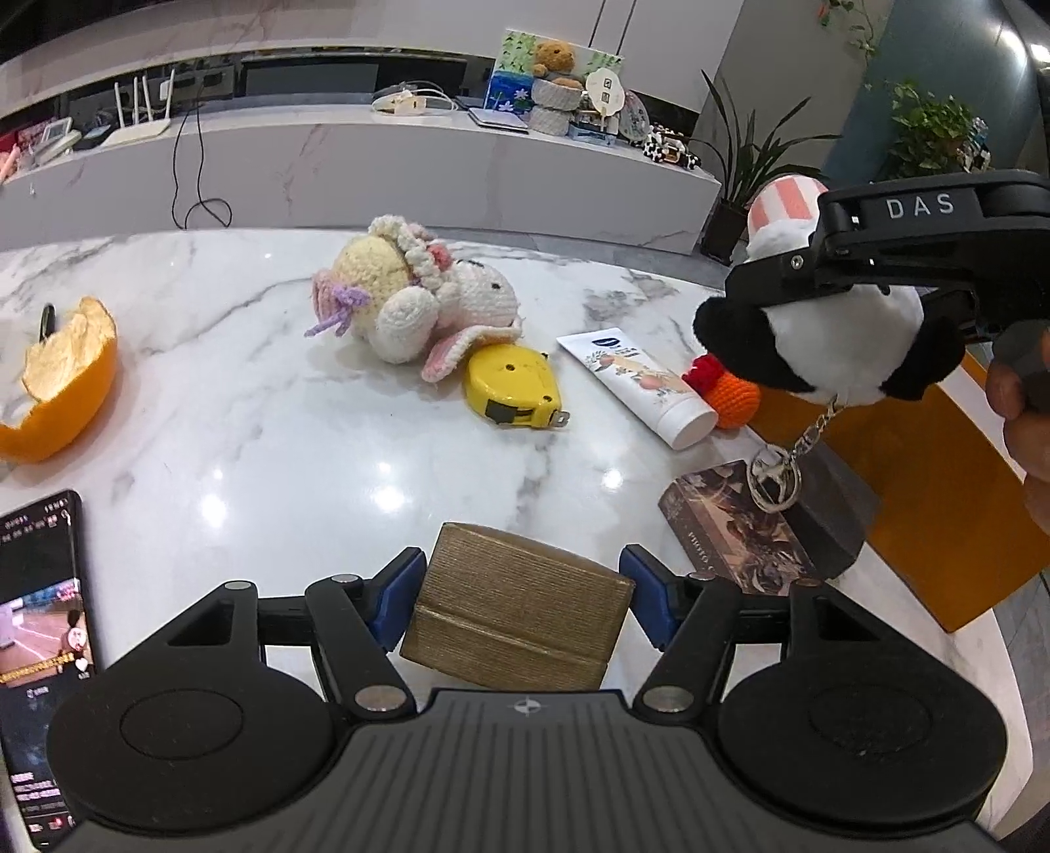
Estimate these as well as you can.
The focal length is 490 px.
Could you tell me whether the yellow tape measure would fit into a gap 0.1 m wide? Yes or no? yes
Say which is nearer to the lens: the crochet bunny doll or the gold ribbed block. gold ribbed block
Camera-to-cream tube range, in meters? Leave out the unit. 0.289
For the dark book and the crochet carrot, whose distance to the camera is larger? crochet carrot
Estimate how far from the lens the yellow tape measure is. Measure in meters. Leave out the unit. 0.261
